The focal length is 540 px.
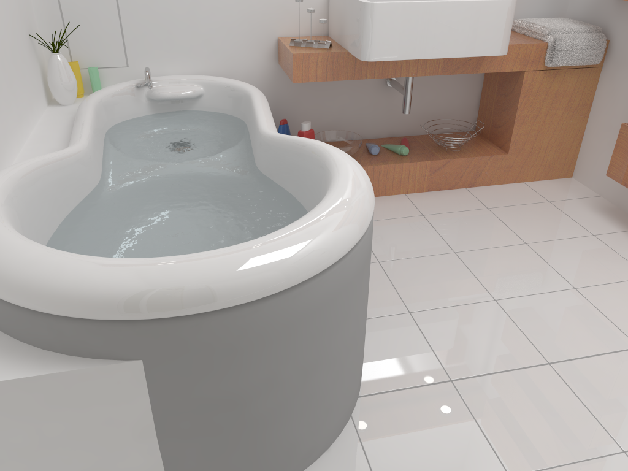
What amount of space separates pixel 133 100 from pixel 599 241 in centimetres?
212

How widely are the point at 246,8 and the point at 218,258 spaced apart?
1.81m

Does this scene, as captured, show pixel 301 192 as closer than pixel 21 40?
Yes

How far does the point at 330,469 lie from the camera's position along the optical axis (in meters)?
1.37

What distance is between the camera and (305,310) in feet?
3.65

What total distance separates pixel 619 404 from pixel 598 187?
4.90ft

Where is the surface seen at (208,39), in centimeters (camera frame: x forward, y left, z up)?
(250, 49, 90)

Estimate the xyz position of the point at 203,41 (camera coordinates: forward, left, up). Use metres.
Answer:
(2.50, 0.51, 0.89)

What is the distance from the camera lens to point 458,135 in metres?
2.98

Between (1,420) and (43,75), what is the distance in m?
1.76

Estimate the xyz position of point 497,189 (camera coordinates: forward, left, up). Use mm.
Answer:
(2790, -939, 234)

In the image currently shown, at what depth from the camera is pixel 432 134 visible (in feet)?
9.83

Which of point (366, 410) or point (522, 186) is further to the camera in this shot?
point (522, 186)

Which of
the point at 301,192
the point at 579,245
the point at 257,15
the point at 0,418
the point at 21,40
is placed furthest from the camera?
the point at 257,15

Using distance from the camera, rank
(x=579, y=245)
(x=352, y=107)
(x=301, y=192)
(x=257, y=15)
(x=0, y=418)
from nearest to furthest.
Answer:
(x=0, y=418)
(x=301, y=192)
(x=579, y=245)
(x=257, y=15)
(x=352, y=107)

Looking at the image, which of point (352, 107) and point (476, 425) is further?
point (352, 107)

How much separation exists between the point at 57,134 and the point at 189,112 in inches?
24.1

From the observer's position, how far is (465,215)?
2547 millimetres

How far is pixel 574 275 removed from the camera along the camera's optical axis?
6.98 feet

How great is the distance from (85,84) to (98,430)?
6.12 ft

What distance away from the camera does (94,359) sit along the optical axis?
102 centimetres

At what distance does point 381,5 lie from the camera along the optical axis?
206 centimetres

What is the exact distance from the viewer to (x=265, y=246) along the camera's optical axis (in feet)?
3.46
